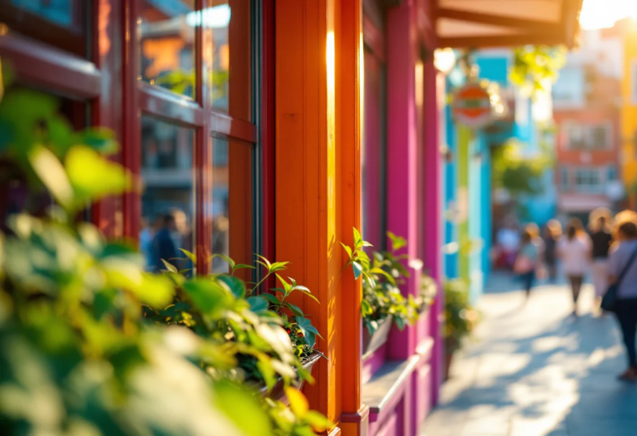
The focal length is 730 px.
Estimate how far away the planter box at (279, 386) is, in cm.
222.1
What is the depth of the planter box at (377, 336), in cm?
386.9
